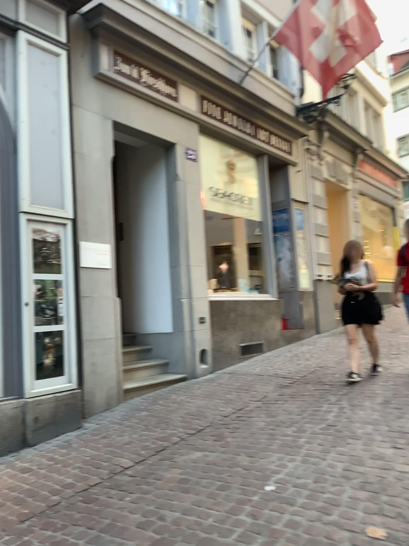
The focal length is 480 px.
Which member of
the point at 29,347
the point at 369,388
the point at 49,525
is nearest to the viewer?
the point at 49,525

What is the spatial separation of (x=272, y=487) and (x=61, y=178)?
3347mm

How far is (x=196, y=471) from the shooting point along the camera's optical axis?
310cm

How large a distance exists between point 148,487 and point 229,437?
913 millimetres

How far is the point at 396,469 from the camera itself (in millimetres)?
2832

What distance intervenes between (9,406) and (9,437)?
0.25 m

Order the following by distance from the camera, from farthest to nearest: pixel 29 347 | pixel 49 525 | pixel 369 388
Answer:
pixel 369 388 > pixel 29 347 > pixel 49 525

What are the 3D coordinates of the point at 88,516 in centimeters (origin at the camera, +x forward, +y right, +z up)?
(267, -65, -135)

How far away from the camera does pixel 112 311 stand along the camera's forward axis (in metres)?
5.00

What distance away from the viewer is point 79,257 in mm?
4833

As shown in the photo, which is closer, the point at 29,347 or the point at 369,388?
the point at 29,347

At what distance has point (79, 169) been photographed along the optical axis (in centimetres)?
484

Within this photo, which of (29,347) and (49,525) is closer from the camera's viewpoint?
(49,525)

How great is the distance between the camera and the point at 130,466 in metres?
3.32

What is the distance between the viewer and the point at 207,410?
4.52 metres

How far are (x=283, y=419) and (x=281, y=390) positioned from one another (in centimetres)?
91

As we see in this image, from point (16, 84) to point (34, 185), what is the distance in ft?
3.03

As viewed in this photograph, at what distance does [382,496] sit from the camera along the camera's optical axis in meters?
2.54

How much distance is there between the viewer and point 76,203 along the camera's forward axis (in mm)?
4824

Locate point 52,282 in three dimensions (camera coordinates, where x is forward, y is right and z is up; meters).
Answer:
(4.45, -1.42, -0.09)

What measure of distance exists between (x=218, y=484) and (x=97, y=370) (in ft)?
7.74

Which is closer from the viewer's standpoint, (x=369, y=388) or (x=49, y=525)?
(x=49, y=525)

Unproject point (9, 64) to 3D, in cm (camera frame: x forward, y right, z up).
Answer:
(430, -178, 190)
